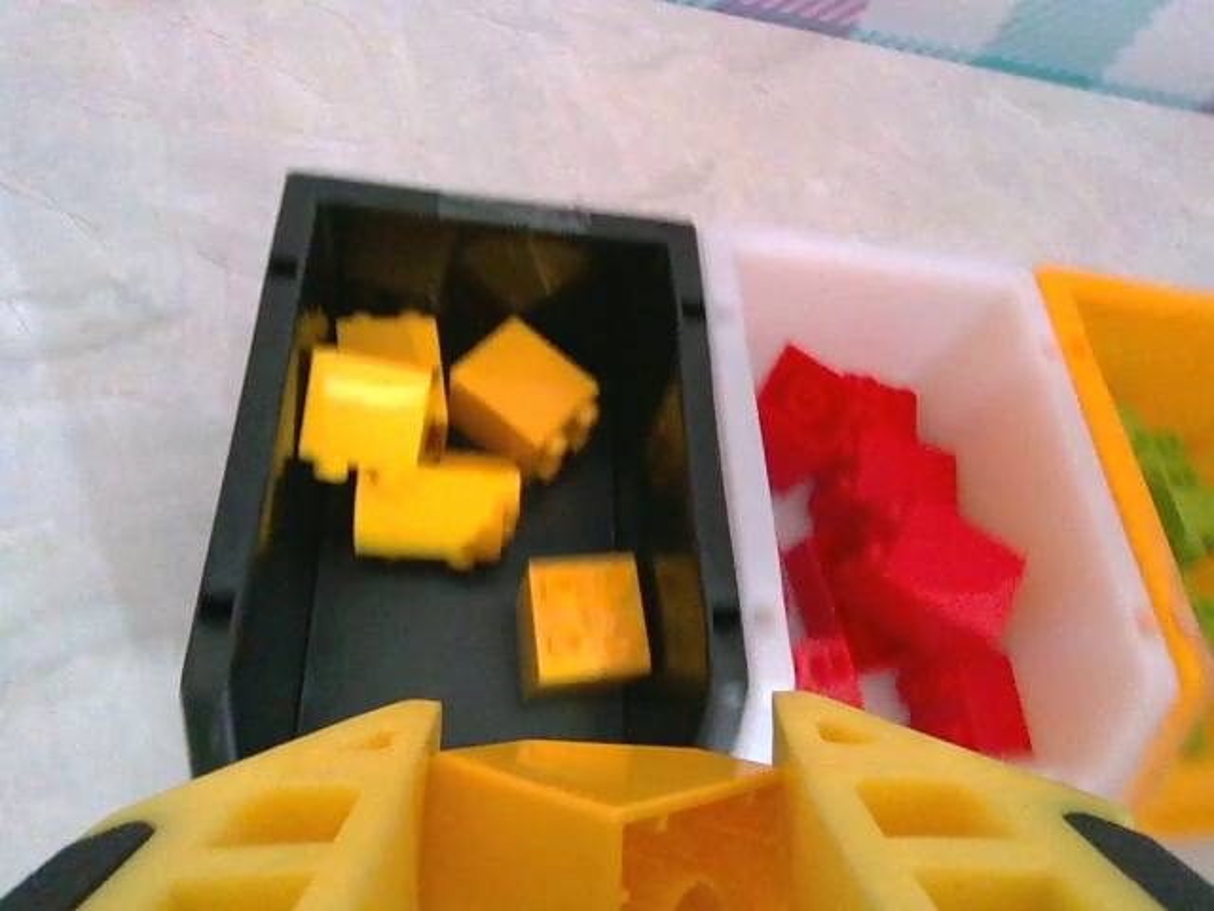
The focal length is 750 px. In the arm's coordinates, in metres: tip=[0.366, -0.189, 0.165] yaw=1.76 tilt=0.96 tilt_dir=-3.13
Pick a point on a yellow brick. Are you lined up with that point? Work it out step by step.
Yellow brick: pixel (365, 409)
Where the gripper would land, going straight down: (482, 805)
Error right in the image: about -0.042 m
Error up in the image: about 0.094 m
Image right, in the arm's axes = (cos(yaw), sin(yaw)) = (cos(1.76), sin(1.76)) = (-0.188, 0.982)
Image up, in the arm's axes = (-sin(yaw), cos(yaw)) = (-0.982, -0.188)
Move = error right * image right + error up * image up = -0.042 * (-0.188, 0.982) + 0.094 * (-0.982, -0.188) = (-0.084, -0.059) m
Goal = tip + move = (0.366, -0.189) + (-0.084, -0.059) = (0.282, -0.248) m
Length of the move = sqrt((-0.084)^2 + (-0.059)^2) = 0.103 m
Lined up (within 0.02 m)? 0.103 >= 0.02, so no
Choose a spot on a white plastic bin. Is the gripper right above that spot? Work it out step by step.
White plastic bin: pixel (958, 333)
Where the gripper would land, going straight down: (482, 805)
Error right in the image: about 0.155 m
Error up in the image: about 0.151 m
Image right, in the arm's axes = (cos(yaw), sin(yaw)) = (cos(1.76), sin(1.76)) = (-0.188, 0.982)
Image up, in the arm's axes = (-sin(yaw), cos(yaw)) = (-0.982, -0.188)
Move = error right * image right + error up * image up = 0.155 * (-0.188, 0.982) + 0.151 * (-0.982, -0.188) = (-0.177, 0.124) m
Goal = tip + move = (0.366, -0.189) + (-0.177, 0.124) = (0.189, -0.065) m
Length of the move = sqrt((-0.177)^2 + 0.124^2) = 0.216 m
Lined up (within 0.02 m)? 0.216 >= 0.02, so no
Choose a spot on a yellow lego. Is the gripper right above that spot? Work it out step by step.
Yellow lego: pixel (524, 403)
Where the gripper would land, going straight down: (482, 805)
Error right in the image: about 0.003 m
Error up in the image: about 0.117 m
Image right, in the arm's axes = (cos(yaw), sin(yaw)) = (cos(1.76), sin(1.76)) = (-0.188, 0.982)
Image up, in the arm's axes = (-sin(yaw), cos(yaw)) = (-0.982, -0.188)
Move = error right * image right + error up * image up = 0.003 * (-0.188, 0.982) + 0.117 * (-0.982, -0.188) = (-0.115, -0.019) m
Goal = tip + move = (0.366, -0.189) + (-0.115, -0.019) = (0.251, -0.208) m
Length of the move = sqrt((-0.115)^2 + (-0.019)^2) = 0.117 m
Lined up (within 0.02 m)? 0.117 >= 0.02, so no
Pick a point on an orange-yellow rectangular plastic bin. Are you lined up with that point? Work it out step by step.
Orange-yellow rectangular plastic bin: pixel (1135, 340)
Where the gripper would land, going straight down: (482, 805)
Error right in the image: about 0.225 m
Error up in the image: about 0.152 m
Image right, in the arm's axes = (cos(yaw), sin(yaw)) = (cos(1.76), sin(1.76)) = (-0.188, 0.982)
Image up, in the arm's axes = (-sin(yaw), cos(yaw)) = (-0.982, -0.188)
Move = error right * image right + error up * image up = 0.225 * (-0.188, 0.982) + 0.152 * (-0.982, -0.188) = (-0.192, 0.192) m
Goal = tip + move = (0.366, -0.189) + (-0.192, 0.192) = (0.174, 0.003) m
Length of the move = sqrt((-0.192)^2 + 0.192^2) = 0.272 m
Lined up (within 0.02 m)? 0.272 >= 0.02, so no
